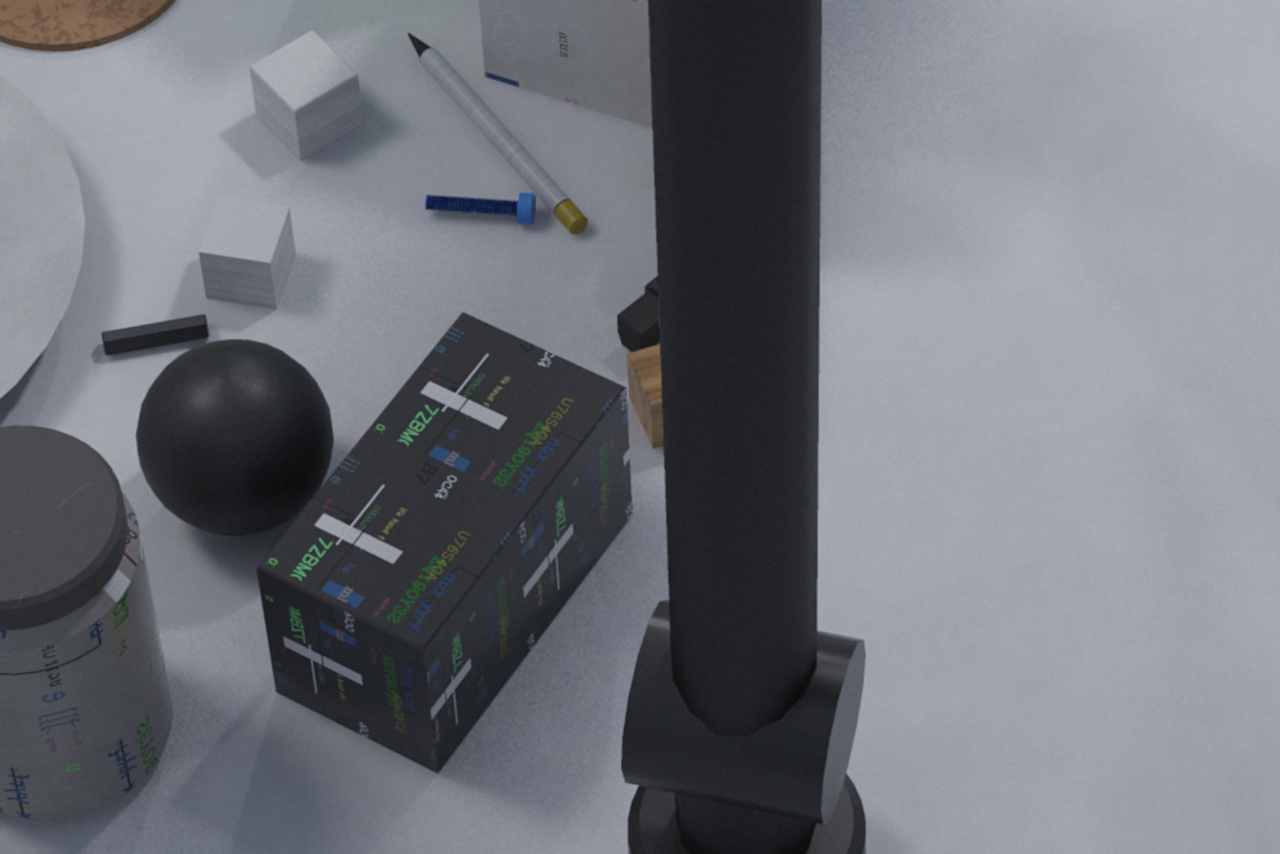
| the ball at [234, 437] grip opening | 0.07 metres. |
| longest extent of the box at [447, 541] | 0.14 metres. |
